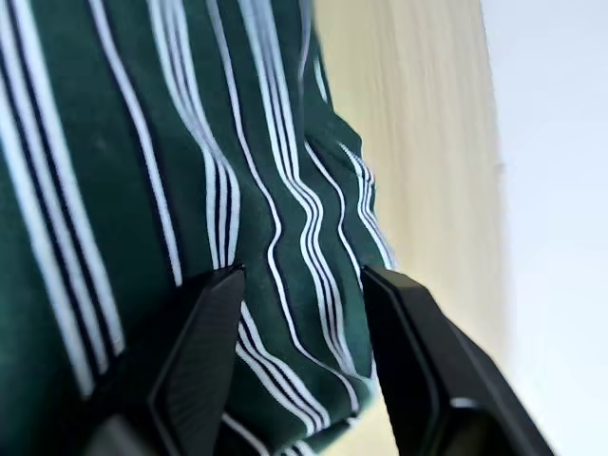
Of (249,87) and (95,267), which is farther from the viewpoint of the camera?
(249,87)

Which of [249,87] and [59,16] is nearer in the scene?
[59,16]

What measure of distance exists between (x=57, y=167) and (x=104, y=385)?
4.8 cm

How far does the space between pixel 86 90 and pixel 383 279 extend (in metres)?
0.086

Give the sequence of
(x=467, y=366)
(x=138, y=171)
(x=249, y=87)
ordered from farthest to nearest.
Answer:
(x=249, y=87) → (x=138, y=171) → (x=467, y=366)

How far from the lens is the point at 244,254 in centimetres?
10.3

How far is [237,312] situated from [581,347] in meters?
0.667

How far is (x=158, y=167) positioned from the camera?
81mm

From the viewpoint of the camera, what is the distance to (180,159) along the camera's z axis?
8.5 centimetres

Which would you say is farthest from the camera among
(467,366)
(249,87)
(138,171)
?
(249,87)

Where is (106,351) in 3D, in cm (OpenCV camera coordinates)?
(-4.7, 2.6, 6.9)

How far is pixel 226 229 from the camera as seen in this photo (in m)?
0.098

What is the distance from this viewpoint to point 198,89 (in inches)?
3.68

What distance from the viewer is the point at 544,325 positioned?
1.750 ft

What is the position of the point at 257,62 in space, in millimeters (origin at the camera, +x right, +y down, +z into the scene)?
(-18, -71, 112)

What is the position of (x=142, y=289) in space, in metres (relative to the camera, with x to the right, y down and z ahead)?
(-0.043, 0.012, 0.076)

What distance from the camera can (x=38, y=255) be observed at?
0.061m

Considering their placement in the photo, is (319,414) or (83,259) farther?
(319,414)

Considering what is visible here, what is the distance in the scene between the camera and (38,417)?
0.203 ft

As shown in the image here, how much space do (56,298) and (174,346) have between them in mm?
30

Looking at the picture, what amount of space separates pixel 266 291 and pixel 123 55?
82 millimetres

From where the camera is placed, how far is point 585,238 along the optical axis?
1.618 ft

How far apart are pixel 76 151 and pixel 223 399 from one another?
7.1 centimetres
